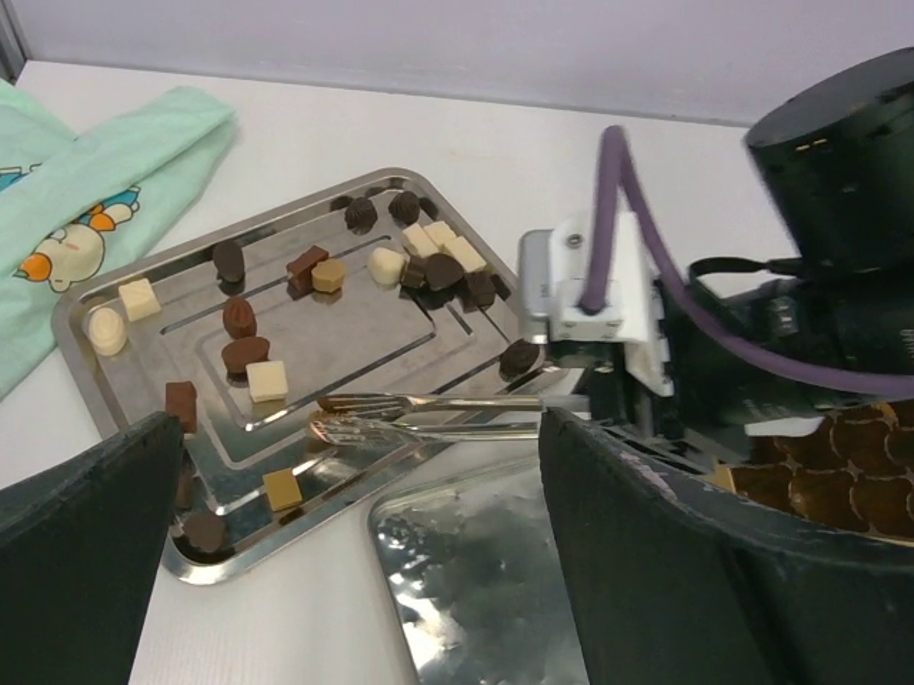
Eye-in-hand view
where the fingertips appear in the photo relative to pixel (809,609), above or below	Above.
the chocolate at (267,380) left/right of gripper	Left.
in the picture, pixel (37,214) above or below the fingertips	Above.
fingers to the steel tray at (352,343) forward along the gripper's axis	23.0cm.
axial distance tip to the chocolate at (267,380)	18.3cm.
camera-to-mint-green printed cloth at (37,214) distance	47.6cm.
